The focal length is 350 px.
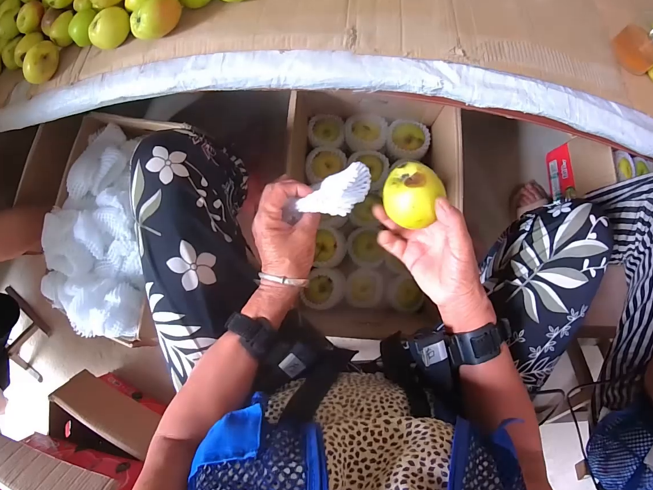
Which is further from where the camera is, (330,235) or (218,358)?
(330,235)

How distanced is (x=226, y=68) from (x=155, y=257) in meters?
0.230

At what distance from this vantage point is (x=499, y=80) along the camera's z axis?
1.110 feet

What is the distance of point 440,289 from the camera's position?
33.1 cm

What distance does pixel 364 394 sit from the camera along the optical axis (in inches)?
12.76

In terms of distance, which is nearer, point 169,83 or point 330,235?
point 169,83

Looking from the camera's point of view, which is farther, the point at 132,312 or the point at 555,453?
the point at 555,453

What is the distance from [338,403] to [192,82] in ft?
1.295

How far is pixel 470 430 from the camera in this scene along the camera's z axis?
245 mm

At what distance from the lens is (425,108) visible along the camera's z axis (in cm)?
60.2

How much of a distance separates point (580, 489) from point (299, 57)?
1295 millimetres

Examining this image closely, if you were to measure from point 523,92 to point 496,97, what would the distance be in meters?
0.038

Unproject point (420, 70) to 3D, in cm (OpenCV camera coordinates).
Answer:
(10.3, -19.7, 34.9)

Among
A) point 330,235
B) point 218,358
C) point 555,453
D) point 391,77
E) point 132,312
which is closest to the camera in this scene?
point 218,358

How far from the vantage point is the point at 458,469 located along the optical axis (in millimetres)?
198

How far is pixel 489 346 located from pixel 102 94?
562 millimetres

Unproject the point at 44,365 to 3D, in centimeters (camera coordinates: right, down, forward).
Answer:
(-88.5, 36.0, 77.5)

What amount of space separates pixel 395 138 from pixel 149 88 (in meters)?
0.452

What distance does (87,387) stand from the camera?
0.620 m

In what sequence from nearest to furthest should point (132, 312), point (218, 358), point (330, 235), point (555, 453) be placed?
point (218, 358)
point (132, 312)
point (330, 235)
point (555, 453)

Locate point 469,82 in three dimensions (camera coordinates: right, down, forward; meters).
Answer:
(0.159, -0.186, 0.343)

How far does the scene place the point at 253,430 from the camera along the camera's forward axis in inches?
9.60

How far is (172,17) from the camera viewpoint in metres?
0.334
